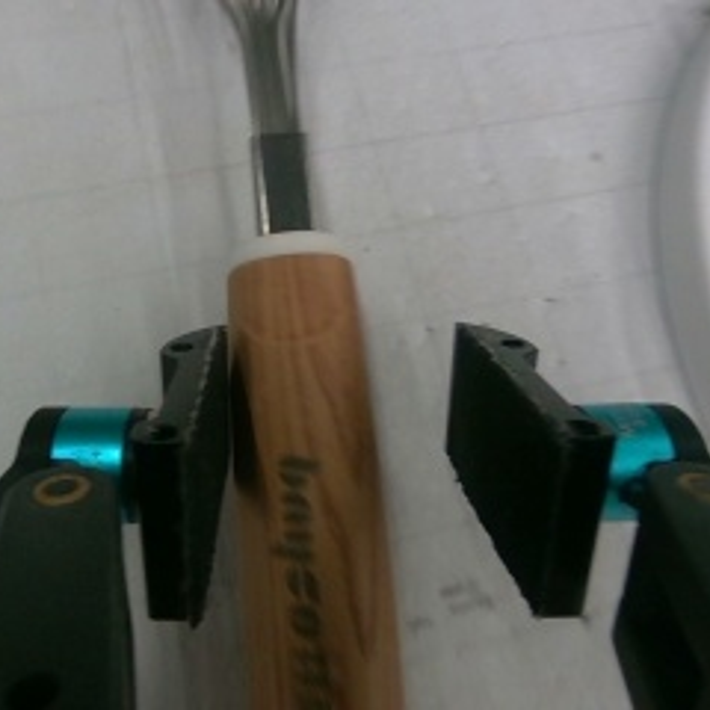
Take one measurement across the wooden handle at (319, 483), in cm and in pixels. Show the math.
Real size: about 1.8 cm
Edge pixels: (239, 490), (378, 478)
Apparent size = sqrt((378 - 239)^2 + (490 - 478)^2) = 140 px
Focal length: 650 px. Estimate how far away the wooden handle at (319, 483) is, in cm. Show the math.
Distance = focal length * real size / apparent size = 650 * 1.8 / 140 = 8.4 cm
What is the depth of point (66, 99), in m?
0.134
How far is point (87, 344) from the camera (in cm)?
11.9
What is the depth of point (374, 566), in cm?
8.1
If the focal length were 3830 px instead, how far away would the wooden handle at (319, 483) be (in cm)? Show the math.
Distance = focal length * real size / apparent size = 3830 * 1.8 / 140 = 49.2 cm
